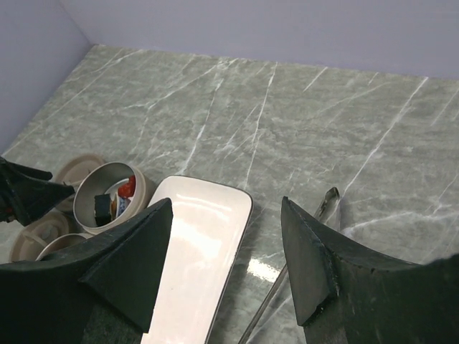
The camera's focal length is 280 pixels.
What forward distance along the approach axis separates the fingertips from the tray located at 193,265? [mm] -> About 59 millimeters along the axis.
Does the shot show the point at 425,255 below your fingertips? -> Yes.
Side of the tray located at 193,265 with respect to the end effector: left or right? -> Left!
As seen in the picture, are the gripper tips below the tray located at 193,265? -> No.
